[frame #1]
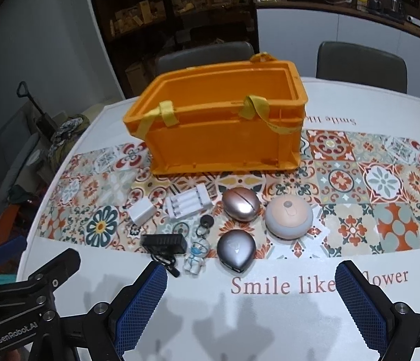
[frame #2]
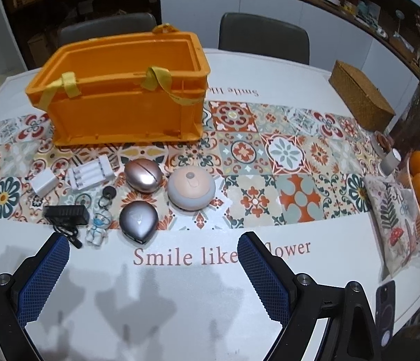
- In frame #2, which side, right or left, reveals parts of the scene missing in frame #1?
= right
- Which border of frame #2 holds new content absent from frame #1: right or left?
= right
